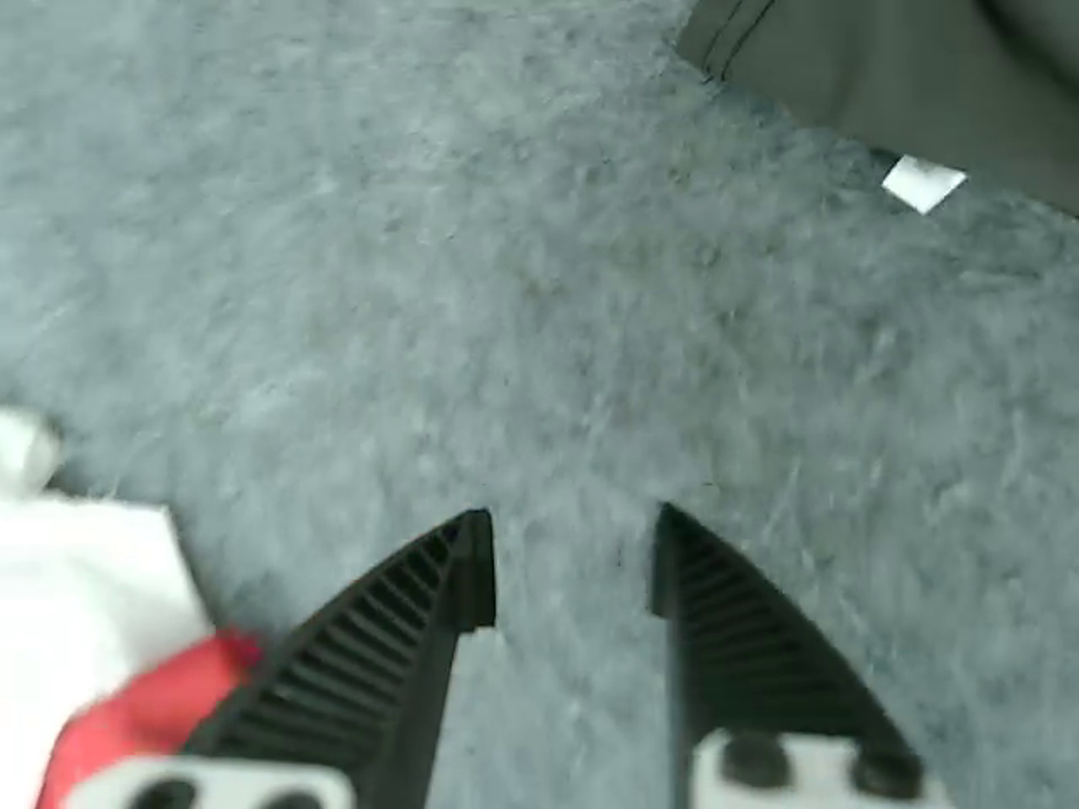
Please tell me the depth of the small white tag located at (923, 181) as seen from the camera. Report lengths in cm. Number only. 22.2
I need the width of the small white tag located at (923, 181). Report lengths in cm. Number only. 1.7
